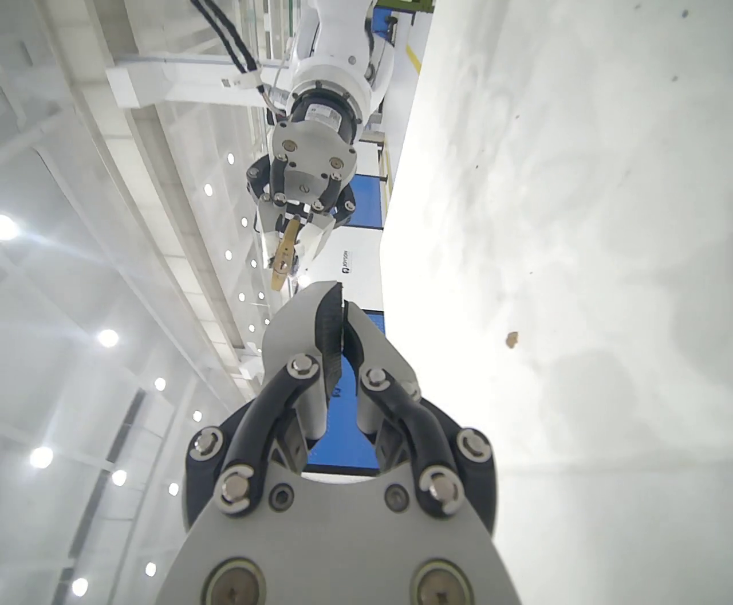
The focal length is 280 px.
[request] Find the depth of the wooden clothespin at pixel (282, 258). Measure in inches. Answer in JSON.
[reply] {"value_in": 7.4}
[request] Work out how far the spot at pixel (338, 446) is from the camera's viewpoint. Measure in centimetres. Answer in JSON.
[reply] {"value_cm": 202.5}
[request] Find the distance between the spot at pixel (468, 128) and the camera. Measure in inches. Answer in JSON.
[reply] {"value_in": 11.3}
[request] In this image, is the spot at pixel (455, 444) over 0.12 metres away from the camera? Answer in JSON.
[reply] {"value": false}
